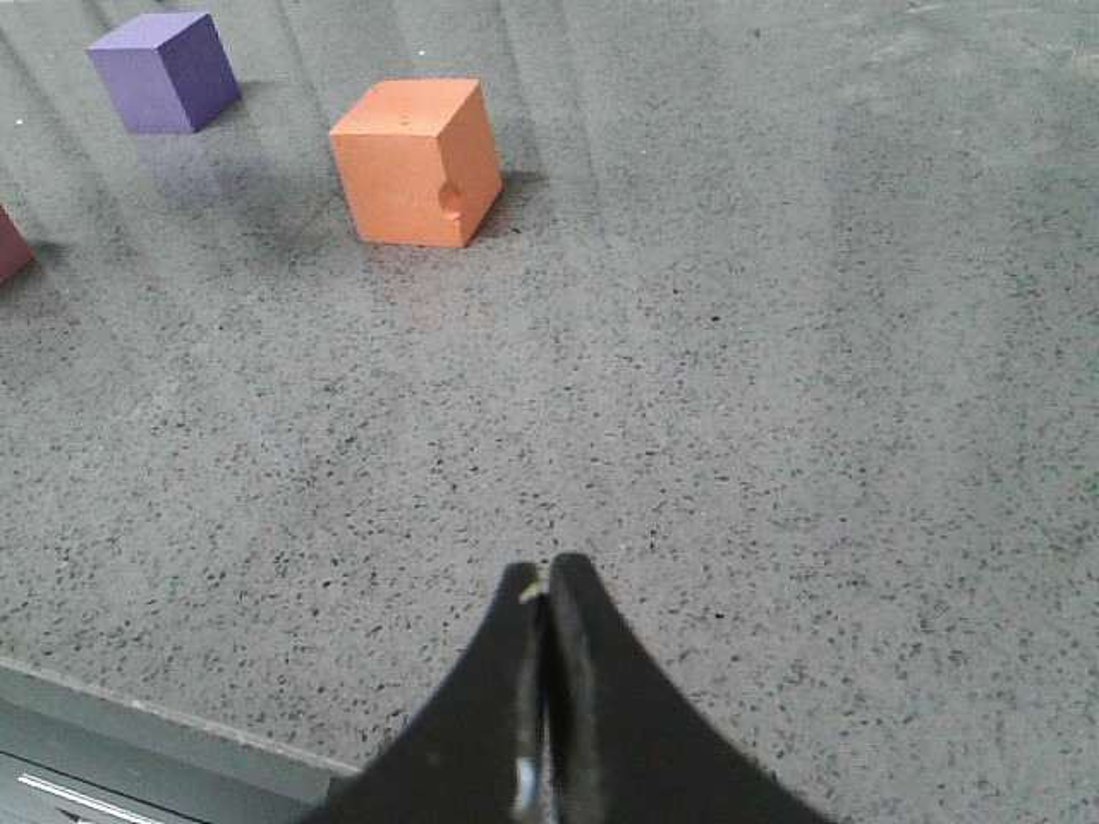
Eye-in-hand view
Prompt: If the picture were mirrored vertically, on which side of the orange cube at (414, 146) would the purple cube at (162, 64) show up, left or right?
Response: left

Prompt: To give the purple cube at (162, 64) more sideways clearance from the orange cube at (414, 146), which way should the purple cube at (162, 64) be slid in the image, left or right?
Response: left

